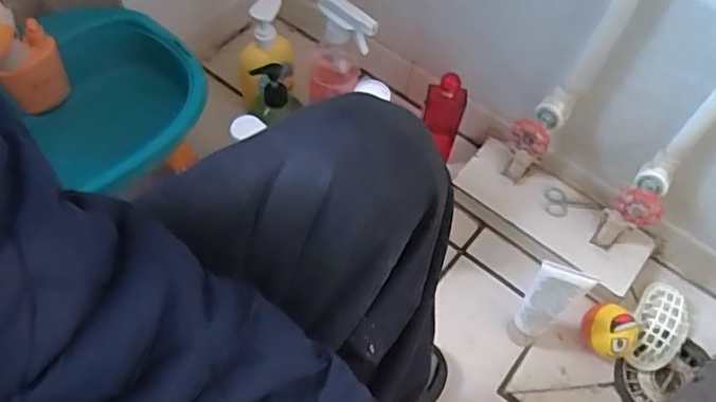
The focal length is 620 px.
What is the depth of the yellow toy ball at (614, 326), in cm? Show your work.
Edges: (580, 329), (640, 329)
Physical span ~ 7.3 cm
Span in pixels = 640 - 580 = 60 px
Distance from the camera = focal length * physical span / span in pixels = 620 * 7.3 / 60 = 75.4 cm
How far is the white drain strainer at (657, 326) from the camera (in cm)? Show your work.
Edges: (666, 283), (650, 371)
Physical span ~ 11.5 cm
Span in pixels = sqrt((666 - 650)**2 + (371 - 283)**2) = 89 px
Distance from the camera = focal length * physical span / span in pixels = 620 * 11.5 / 89 = 80.1 cm
